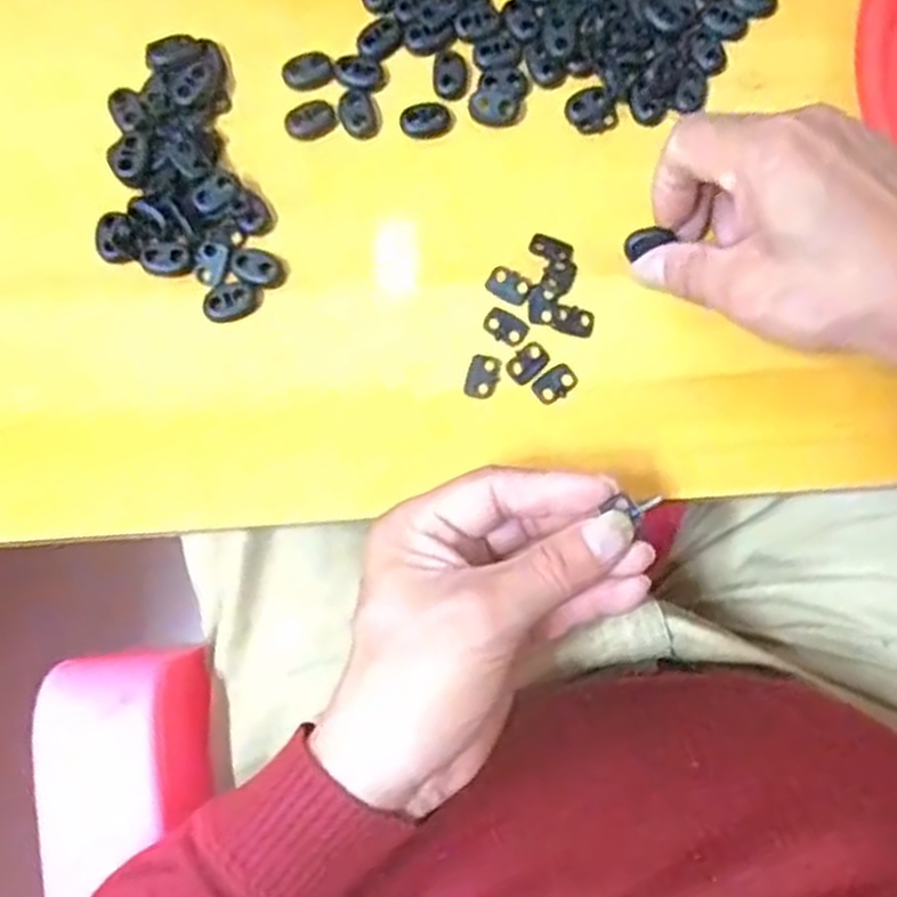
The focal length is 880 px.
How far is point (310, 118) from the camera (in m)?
0.377
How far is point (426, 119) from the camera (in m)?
0.382
